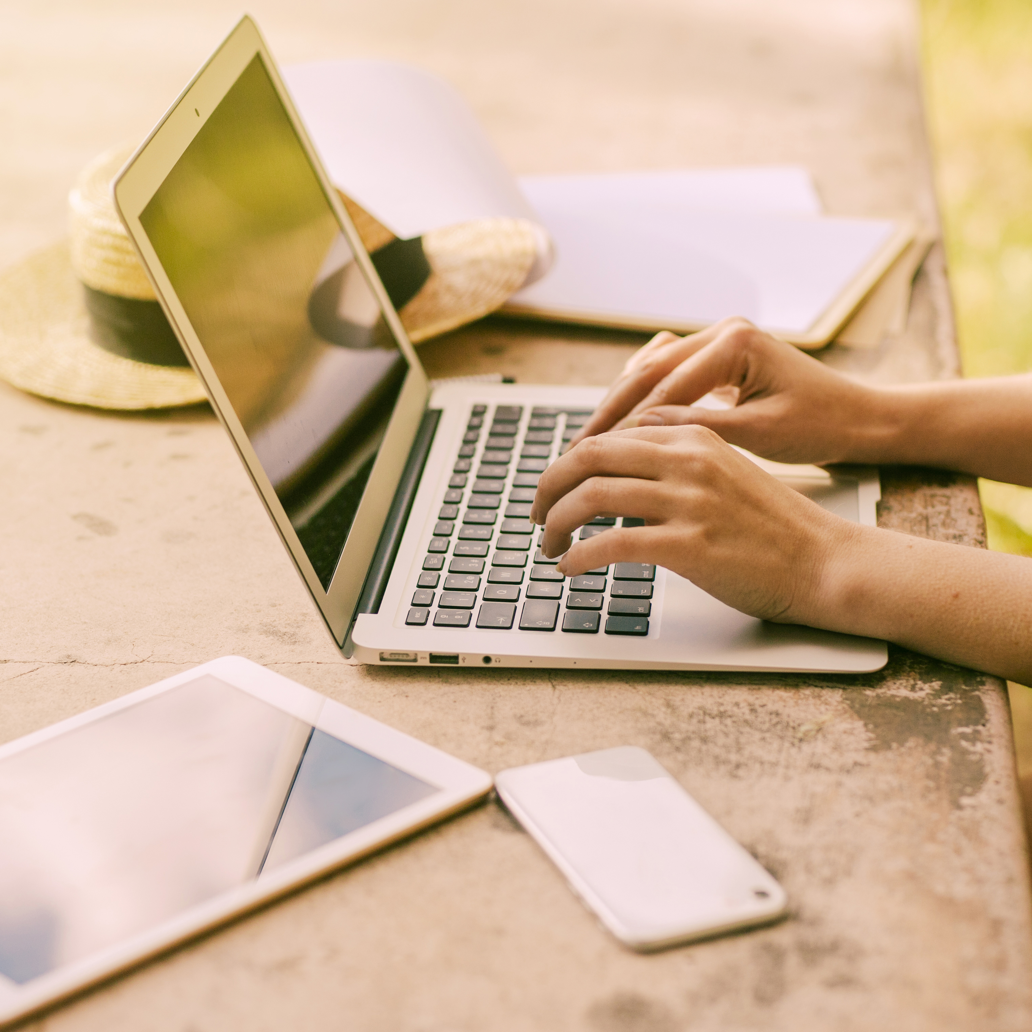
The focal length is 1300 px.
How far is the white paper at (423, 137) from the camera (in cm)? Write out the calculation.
Edges: (279, 69), (534, 217)
Physical size across the view ≈ 29.7 cm
Size in the image = √((534 - 279)² + (217 - 69)²) = 295 px
Distance = focal length · physical size / size in the image = 1300 · 29.7 / 295 = 130.9 cm
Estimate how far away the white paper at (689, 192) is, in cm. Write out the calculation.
Edges: (522, 190), (816, 190)
Physical size across the view ≈ 33.1 cm
Size in the image = 816 - 522 = 294 px
Distance = focal length · physical size / size in the image = 1300 · 33.1 / 294 = 146.4 cm
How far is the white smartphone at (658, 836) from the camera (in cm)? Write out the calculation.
Edges: (496, 776), (784, 911)
Physical size across the view ≈ 15.9 cm
Size in the image = √((784 - 496)² + (911 - 776)²) = 318 px
Distance = focal length · physical size / size in the image = 1300 · 15.9 / 318 = 65.0 cm
